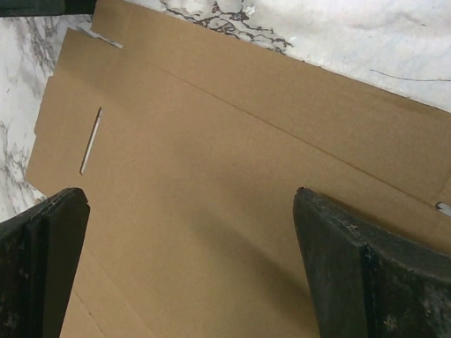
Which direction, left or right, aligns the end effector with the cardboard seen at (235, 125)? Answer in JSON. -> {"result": "right"}
